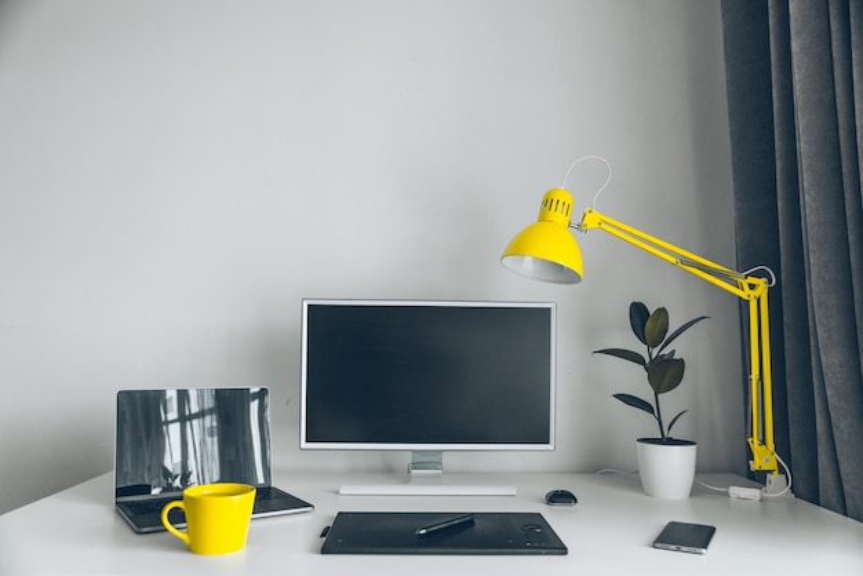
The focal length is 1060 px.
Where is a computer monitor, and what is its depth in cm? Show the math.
Position in the image: (428, 379)
Endpoints: (303, 379), (554, 376)
Apparent size = √((554 − 303)² + (379 − 376)²) = 251 px
Physical size ≈ 50.2 cm
Depth = focal length × physical size / apparent size = 1060 × 50.2 / 251 = 212.0 cm
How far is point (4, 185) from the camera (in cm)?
234.3
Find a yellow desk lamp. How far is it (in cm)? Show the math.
Position in the image: (567, 266)
Endpoints: (542, 206), (771, 382)
Apparent size = √((771 − 542)² + (382 − 206)²) = 289 px
Physical size ≈ 56.7 cm
Depth = focal length × physical size / apparent size = 1060 × 56.7 / 289 = 208.0 cm
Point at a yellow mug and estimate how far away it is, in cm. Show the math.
Position in the image: (214, 517)
Endpoints: (167, 529), (254, 505)
Apparent size = √((254 − 167)² + (529 − 505)²) = 90 px
Physical size ≈ 14.4 cm
Depth = focal length × physical size / apparent size = 1060 × 14.4 / 90 = 169.6 cm
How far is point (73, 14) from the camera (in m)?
2.360
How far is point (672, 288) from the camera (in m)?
2.334
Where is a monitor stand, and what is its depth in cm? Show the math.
Position in the image: (426, 481)
Endpoints: (339, 488), (514, 487)
Apparent size = √((514 − 339)² + (488 − 487)²) = 175 px
Physical size ≈ 35.7 cm
Depth = focal length × physical size / apparent size = 1060 × 35.7 / 175 = 216.2 cm
